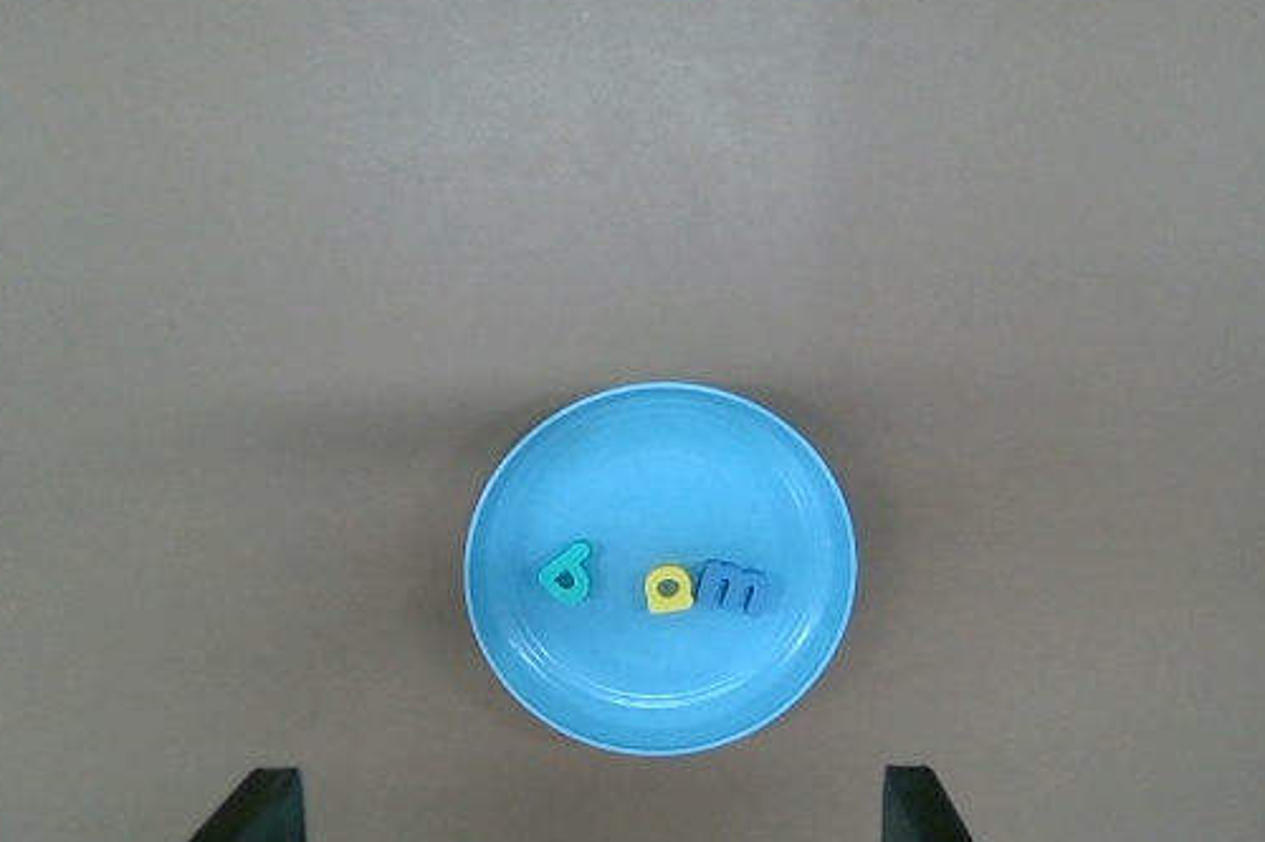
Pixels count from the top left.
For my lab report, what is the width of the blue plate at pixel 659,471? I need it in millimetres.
Approximately 196 millimetres.
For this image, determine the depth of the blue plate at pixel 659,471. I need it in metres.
0.504 metres from the camera.
